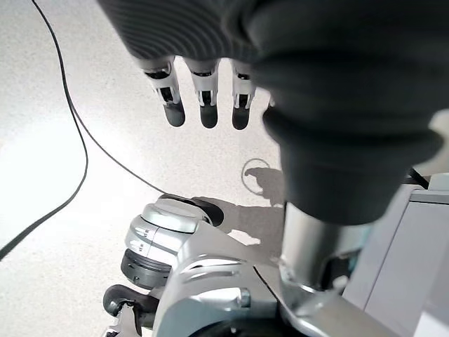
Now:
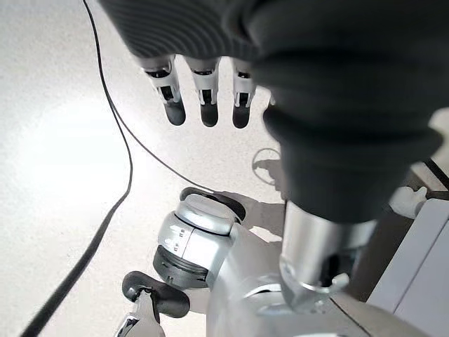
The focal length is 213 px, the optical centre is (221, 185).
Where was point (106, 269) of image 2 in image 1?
[83, 286]
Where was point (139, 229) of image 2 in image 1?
[116, 241]
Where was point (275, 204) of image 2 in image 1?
[252, 204]
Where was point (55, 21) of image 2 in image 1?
[16, 38]
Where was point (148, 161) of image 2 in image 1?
[121, 171]
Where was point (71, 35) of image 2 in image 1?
[33, 51]
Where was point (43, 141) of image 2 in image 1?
[8, 158]
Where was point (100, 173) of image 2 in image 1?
[71, 187]
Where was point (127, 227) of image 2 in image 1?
[103, 241]
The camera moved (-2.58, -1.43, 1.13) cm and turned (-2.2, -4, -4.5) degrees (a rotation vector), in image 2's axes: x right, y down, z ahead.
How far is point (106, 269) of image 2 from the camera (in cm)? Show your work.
Match in image 1: (83, 286)
Lens distortion: small
Without the rotation = (83, 286) rotated by (2.2, 4, 4.5) degrees = (99, 262)
Shift in x = 99 - 106 = -7 px, too small to triangulate
Depth ≈ 57.8 cm
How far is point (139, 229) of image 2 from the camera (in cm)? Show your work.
Match in image 1: (116, 241)
Lens distortion: small
Without the rotation = (116, 241) rotated by (2.2, 4, 4.5) degrees = (131, 223)
Shift in x = 131 - 139 = -8 px, too small to triangulate
Depth ≈ 59.2 cm
